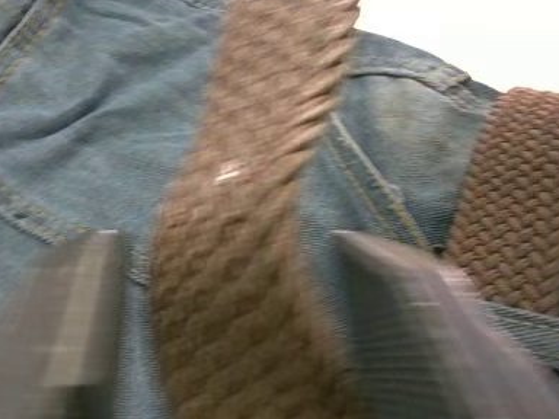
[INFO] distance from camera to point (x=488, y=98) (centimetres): 24.6
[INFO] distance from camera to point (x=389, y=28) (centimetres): 29.4
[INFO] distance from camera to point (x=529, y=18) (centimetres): 31.1
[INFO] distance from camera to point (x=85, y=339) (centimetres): 6.1
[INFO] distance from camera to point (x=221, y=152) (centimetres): 9.2
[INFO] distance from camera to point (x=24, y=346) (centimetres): 5.9
